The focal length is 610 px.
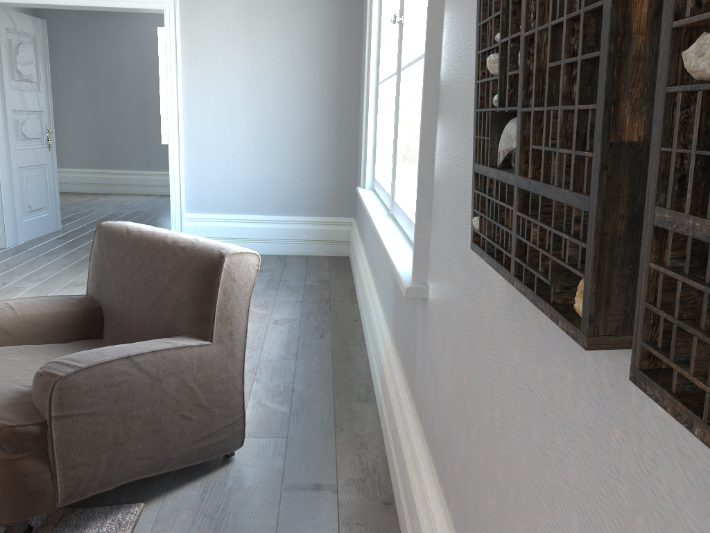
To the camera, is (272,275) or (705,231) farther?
(272,275)

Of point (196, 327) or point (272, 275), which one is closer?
point (196, 327)

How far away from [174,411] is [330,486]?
60 centimetres

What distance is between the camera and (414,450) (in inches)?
70.1

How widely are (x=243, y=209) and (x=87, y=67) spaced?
509 centimetres

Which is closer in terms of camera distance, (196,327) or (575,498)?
(575,498)

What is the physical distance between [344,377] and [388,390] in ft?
2.43

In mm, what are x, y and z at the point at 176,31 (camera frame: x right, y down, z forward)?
(-1496, -1933, 5152)

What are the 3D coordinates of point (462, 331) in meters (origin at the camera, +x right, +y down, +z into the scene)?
(0.23, 0.15, 1.32)

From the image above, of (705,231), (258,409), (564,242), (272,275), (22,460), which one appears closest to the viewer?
(705,231)

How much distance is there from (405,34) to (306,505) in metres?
2.01

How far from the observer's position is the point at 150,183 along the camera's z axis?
9384 mm

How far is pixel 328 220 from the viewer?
18.4 feet

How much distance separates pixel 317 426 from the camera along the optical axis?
2.52m

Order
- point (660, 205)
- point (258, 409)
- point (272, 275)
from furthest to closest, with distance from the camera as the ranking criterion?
point (272, 275), point (258, 409), point (660, 205)

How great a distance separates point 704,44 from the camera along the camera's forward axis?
1.22ft

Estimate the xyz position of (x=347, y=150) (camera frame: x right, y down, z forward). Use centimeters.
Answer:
(-7, -100, 549)

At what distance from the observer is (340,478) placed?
85.2 inches

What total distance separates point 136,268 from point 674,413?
2.08m

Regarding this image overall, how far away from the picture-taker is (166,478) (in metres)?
2.13

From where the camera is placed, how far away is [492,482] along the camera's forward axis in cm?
107

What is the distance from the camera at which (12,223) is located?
5607 mm

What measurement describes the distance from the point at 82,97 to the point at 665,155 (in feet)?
32.6
